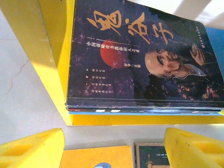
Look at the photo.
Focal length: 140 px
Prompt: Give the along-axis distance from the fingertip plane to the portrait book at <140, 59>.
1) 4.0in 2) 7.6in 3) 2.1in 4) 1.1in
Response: 1

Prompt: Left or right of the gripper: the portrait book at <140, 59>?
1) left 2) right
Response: 2

